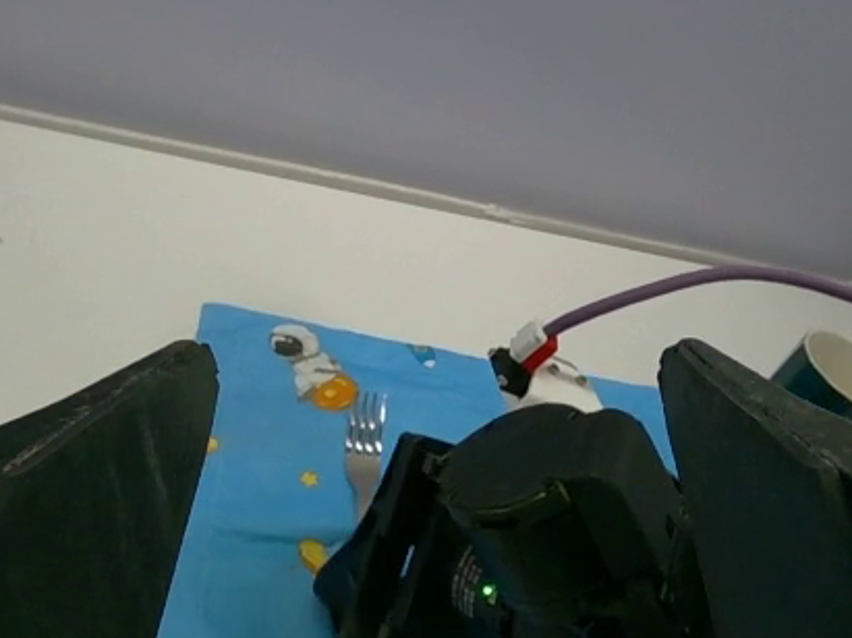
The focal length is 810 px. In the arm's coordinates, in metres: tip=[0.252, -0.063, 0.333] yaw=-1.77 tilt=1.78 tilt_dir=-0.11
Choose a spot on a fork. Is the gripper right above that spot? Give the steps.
Fork: at (365, 429)
Going straight down, the gripper lands: below the image
Error right in the image ≈ 0.058 m
Error up in the image ≈ 0.255 m
Image right, in the arm's axes = (cos(yaw), sin(yaw)) = (cos(-1.77), sin(-1.77)) = (-0.198, -0.980)
Image up, in the arm's axes = (-sin(yaw), cos(yaw)) = (0.980, -0.198)
Move = error right × image right + error up × image up = 0.058 × (-0.198, -0.980) + 0.255 × (0.980, -0.198) = (0.238, -0.107) m
Goal = tip + move = (0.252, -0.063) + (0.238, -0.107) = (0.490, -0.170) m
Length of the move = √(0.238² + (-0.107)²) = 0.261 m
Lined up (within 0.02 m)? 0.261 ≥ 0.02, so no
